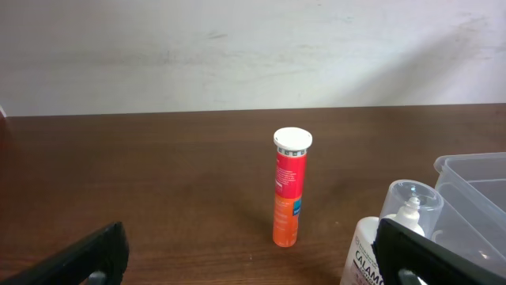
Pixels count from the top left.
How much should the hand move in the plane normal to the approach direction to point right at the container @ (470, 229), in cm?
right: 20.4 centimeters / down: 10.5 centimeters
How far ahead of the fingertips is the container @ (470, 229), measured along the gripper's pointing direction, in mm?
roughly 109 millimeters
